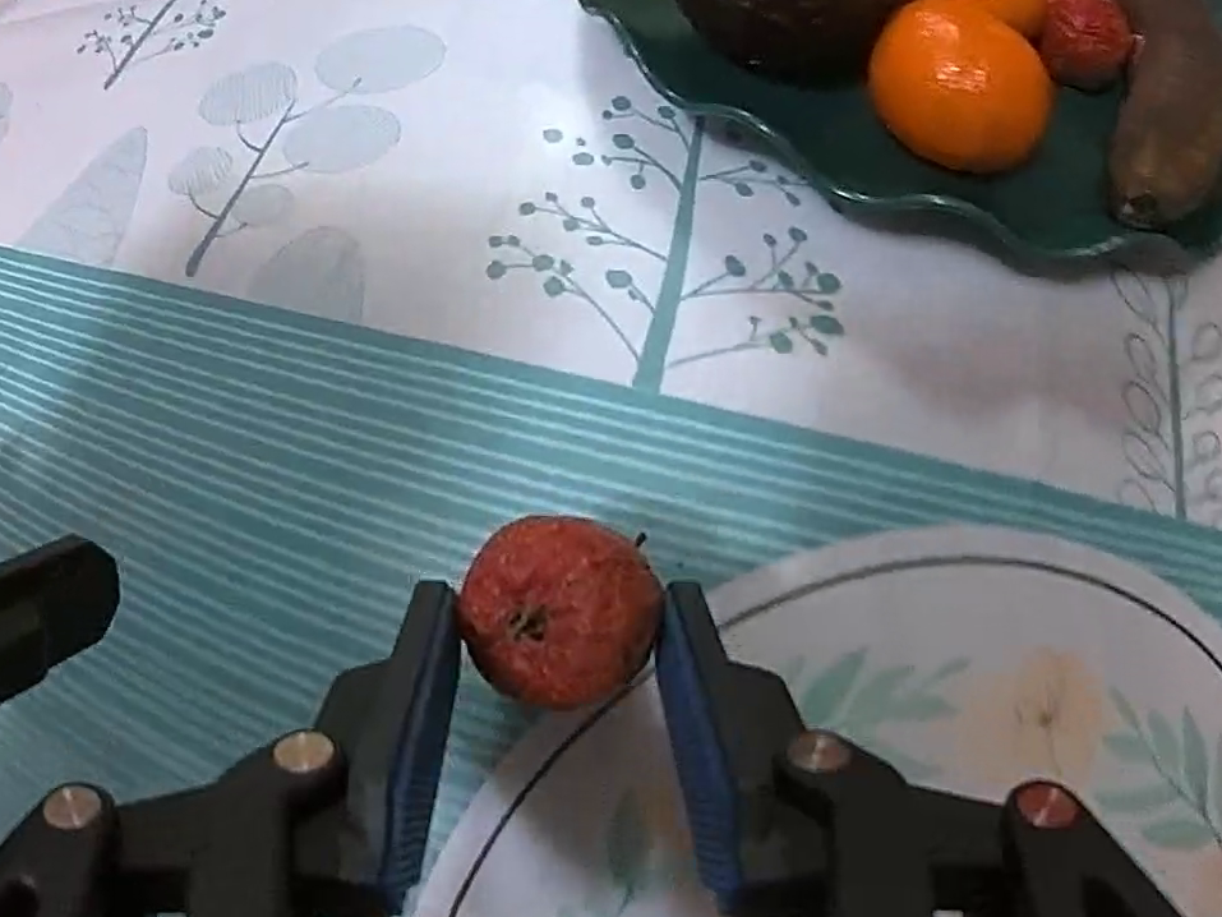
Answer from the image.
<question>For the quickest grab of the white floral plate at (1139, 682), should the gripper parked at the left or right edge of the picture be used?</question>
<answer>right</answer>
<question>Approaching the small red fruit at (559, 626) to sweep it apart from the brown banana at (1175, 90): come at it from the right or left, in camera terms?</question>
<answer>right</answer>
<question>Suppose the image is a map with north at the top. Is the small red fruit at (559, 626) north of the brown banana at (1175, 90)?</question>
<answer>no</answer>
